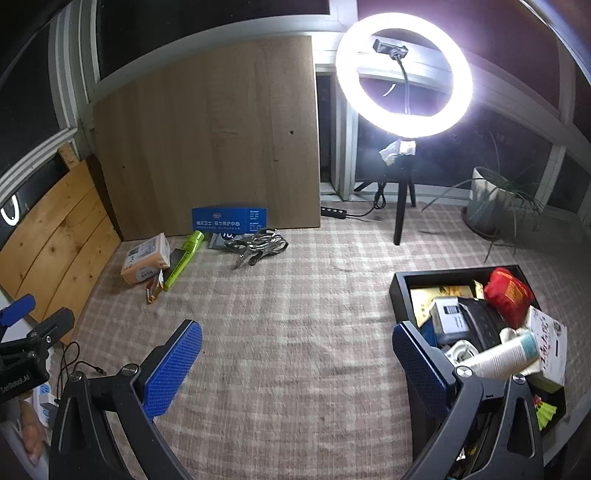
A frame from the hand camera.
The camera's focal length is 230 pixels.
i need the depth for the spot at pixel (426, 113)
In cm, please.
Roughly 31.4 cm.
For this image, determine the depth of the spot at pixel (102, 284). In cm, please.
I'd estimate 40.0 cm.
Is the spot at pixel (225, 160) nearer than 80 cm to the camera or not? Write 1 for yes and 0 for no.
1
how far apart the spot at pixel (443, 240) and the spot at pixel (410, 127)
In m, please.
Around 0.259 m.
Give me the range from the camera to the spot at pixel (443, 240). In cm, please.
43.8 cm or so.
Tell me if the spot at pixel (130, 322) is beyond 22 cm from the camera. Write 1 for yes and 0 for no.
1
